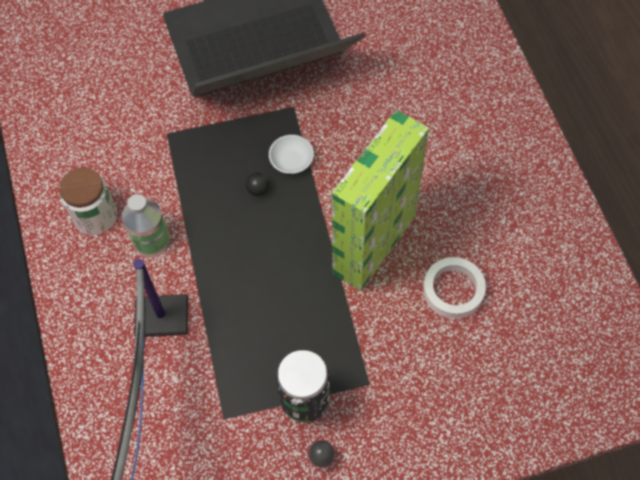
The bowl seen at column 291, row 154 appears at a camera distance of 1.80 m.
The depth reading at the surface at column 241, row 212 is 1.75 m.
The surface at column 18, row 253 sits 2.42 m from the camera.
